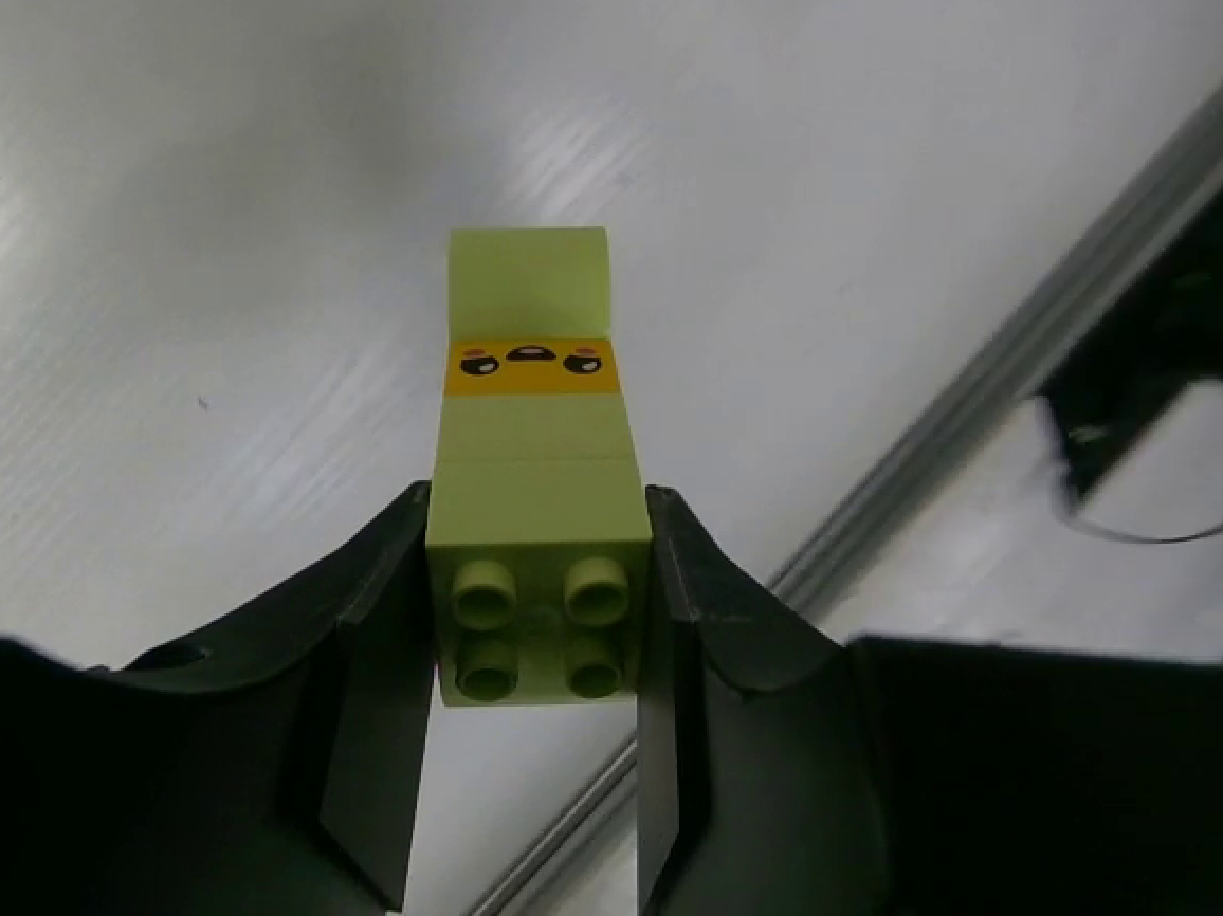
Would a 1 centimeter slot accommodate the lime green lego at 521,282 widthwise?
Nope
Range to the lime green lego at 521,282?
16.3 centimeters
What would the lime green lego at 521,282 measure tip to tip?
3.1 centimeters
